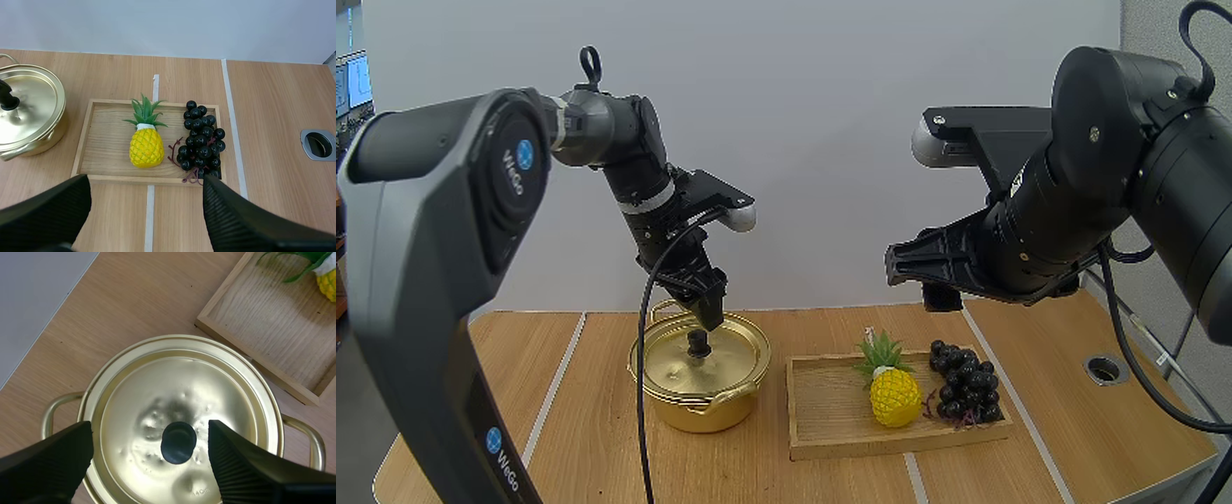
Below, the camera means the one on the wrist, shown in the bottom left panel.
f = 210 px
**Say the depth of the black knob at pixel [178, 442]. Answer in m.**
0.139

**How far away does pixel [326, 431] sit from the point where this was shot? Answer in m.**
0.234

**What's the camera's distance to pixel [141, 326]? Answer in m.**
0.246

**How far is pixel [114, 481] from me, looking through this camera? Answer in m.**
0.174

**how far away is pixel [92, 421] from the camera in this shot
Answer in m.**
0.171

